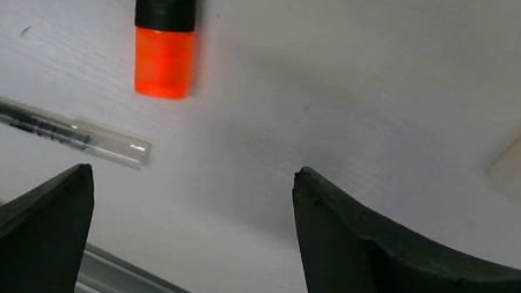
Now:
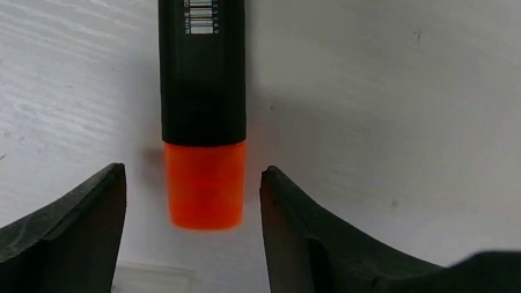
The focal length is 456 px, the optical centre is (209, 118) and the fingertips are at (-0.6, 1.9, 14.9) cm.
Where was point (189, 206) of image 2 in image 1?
[149, 77]
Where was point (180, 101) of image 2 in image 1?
out of view
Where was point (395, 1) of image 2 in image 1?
out of view
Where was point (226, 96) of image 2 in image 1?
out of view
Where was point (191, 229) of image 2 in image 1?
[149, 96]
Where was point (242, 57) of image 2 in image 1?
out of view
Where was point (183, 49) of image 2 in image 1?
out of view
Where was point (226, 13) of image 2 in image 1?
out of view
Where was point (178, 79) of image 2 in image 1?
out of view
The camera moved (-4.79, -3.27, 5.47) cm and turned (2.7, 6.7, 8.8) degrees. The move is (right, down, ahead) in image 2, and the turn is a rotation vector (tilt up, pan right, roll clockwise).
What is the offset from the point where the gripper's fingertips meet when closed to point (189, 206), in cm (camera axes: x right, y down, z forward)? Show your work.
Same point in image 1: (149, 77)
Lens distortion: small
Corrected for the turn = (149, 77) rotated by (-2.7, -6.7, -8.8) degrees = (90, 112)
Shift in x = 90 - 189 = -99 px
Pixels from centre = 90 - 209 = -119 px
Depth = (focal length * move right - pixels from centre * move ahead) / shift = (456 * (-4.79) - (-119) * 5.47) / (-99) = (-2184.24 - (-650.93)) / (-99) = -1533.31 / (-99) = 15.5 cm
Right of the camera = (x - centre x) * depth / focal length = (189 - 209) * 15.5 / 456 = -0.7 cm
Down from the camera = (y - centre y) * depth / focal length = (206 - 118) * 15.5 / 456 = 3.0 cm
From the fingertips = (right, down, depth) - fingertips = (-0.7, 3.0, 15.5) - (-0.6, 1.9, 14.9) = (-0.1, 1.1, 0.6) cm
Would closing now pinch that exact spot? maybe
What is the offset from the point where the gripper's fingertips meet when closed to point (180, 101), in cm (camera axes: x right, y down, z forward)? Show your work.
Same point in image 1: out of view, so can't triangulate
Estimated depth ≈ 13.6 cm
Right of the camera = (x - centre x) * depth / focal length = (180 - 209) * 13.6 / 456 = -0.9 cm
Down from the camera = (y - centre y) * depth / focal length = (101 - 118) * 13.6 / 456 = -0.5 cm
From the fingertips = (right, down, depth) - fingertips = (-0.9, -0.5, 13.6) - (-0.6, 1.9, 14.9) = (-0.3, -2.4, -1.3) cm
Would closing now pinch that exact spot? no
